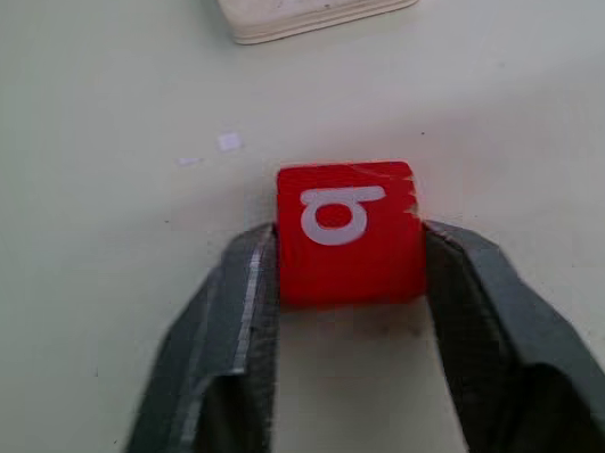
Report the depth value at the point at <324, 371>.
Answer:
96 mm
Can you tell me which is farther away, the point at <433, 278> or the point at <438, 170>?
Answer:
the point at <438, 170>
How far is the point at <170, 188> located from the point at <334, 64>?
Answer:
57 mm
How far away from the viewer does the point at <334, 378> sit?
Answer:
95 mm
